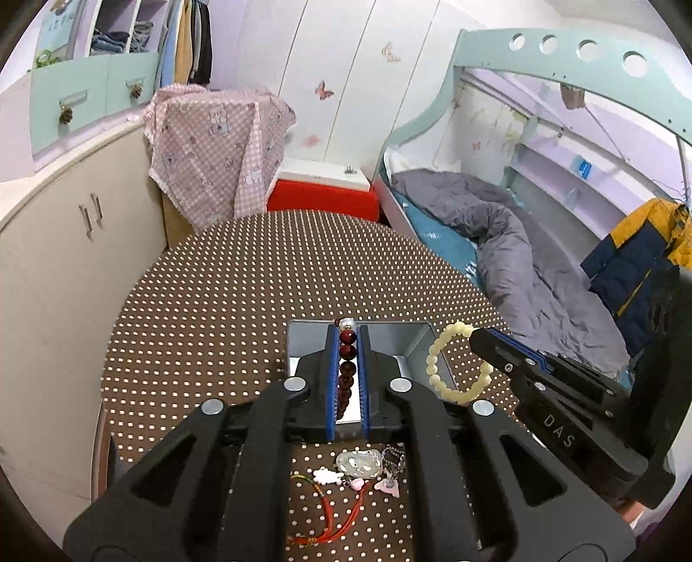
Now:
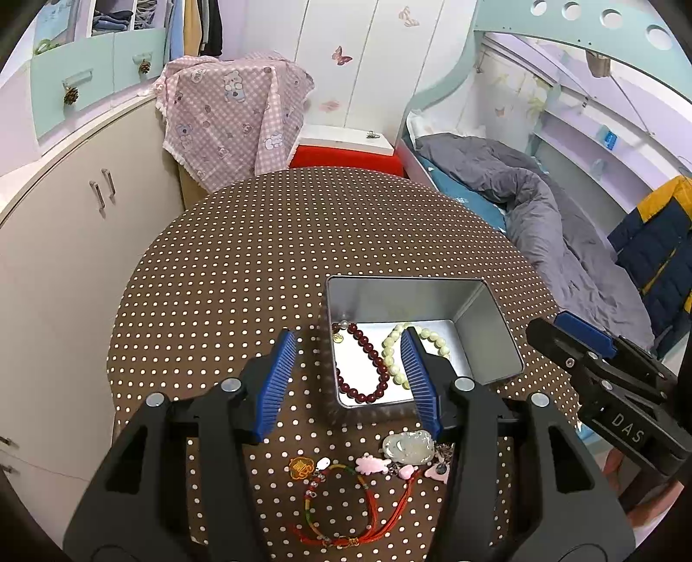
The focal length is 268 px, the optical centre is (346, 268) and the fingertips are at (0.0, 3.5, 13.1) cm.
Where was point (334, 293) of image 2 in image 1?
[295, 334]
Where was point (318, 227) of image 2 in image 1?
[287, 271]
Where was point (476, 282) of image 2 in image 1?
[422, 324]
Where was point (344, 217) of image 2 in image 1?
[311, 261]
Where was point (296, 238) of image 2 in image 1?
[267, 280]
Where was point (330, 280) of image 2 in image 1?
[291, 324]
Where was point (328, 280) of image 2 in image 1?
[290, 323]
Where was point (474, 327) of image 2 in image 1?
[421, 360]
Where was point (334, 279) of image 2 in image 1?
[294, 323]
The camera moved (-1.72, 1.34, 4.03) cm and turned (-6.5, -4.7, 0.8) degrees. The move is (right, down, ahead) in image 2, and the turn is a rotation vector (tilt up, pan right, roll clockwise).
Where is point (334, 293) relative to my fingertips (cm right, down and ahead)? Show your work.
In image 1: (295, 334)
Lens distortion: too large to triangulate
Estimated depth: about 19.9 cm
Right of the camera = (x - centre x) * depth / focal length = (334 - 346) * 19.9 / 268 = -0.9 cm
Down from the camera = (y - centre y) * depth / focal length = (293 - 268) * 19.9 / 268 = 1.9 cm
From the fingertips = (right, down, depth) - fingertips = (-0.9, 1.9, 19.9) - (0.0, 3.5, 13.1) = (-0.9, -1.6, 6.8) cm
Would the fingertips close on that exact spot? no
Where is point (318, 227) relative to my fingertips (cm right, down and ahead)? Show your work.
In image 1: (287, 271)
Lens distortion: small
Without the rotation = (287, 271) rotated by (6.5, 4.7, -0.8) degrees = (309, 241)
Shift in y = 241 - 227 = 14 px
Pixels from centre = 241 - 268 = -27 px
Depth = (focal length * move down - pixels from centre * move ahead) / shift = (268 * 1.34 - (-27) * 4.03) / 14 = (359.12 - (-108.81)) / 14 = 467.93 / 14 = 33.4 cm
Right of the camera = (x - centre x) * depth / focal length = (318 - 346) * 33.4 / 268 = -3.5 cm
Down from the camera = (y - centre y) * depth / focal length = (227 - 268) * 33.4 / 268 = -5.1 cm
From the fingertips = (right, down, depth) - fingertips = (-3.5, -5.1, 33.4) - (0.0, 3.5, 13.1) = (-3.5, -8.6, 20.3) cm
Would the fingertips close on that exact spot? no
